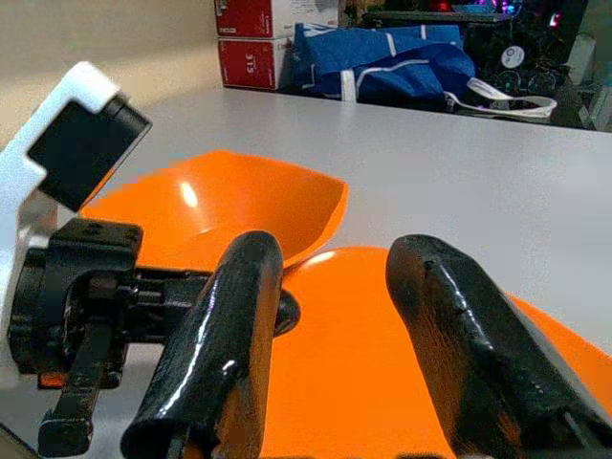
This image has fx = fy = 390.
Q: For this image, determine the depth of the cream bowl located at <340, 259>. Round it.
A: Not in the image.
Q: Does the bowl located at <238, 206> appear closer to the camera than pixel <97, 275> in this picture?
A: No.
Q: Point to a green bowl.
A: Green bowl not found.
